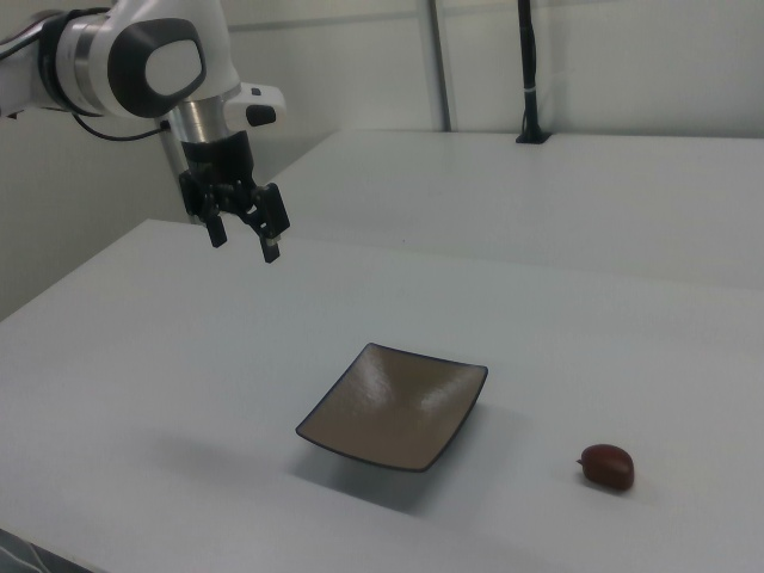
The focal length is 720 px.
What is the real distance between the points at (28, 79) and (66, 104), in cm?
4.0
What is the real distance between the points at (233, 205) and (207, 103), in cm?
13.3
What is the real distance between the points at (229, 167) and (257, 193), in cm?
4.2
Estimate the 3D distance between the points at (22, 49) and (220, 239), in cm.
32.8
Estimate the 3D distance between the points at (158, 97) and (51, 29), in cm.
12.8
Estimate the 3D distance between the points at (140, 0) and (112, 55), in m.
0.070
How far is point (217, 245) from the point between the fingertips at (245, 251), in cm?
4.3
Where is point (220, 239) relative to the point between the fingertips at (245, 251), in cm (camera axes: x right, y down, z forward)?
-3.6, -1.6, 1.8
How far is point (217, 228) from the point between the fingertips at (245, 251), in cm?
4.9
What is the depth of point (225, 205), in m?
0.879
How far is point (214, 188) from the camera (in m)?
0.871
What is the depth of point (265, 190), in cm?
83.4
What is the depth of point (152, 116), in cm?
70.8
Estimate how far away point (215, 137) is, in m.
0.793
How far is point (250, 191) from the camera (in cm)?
84.8
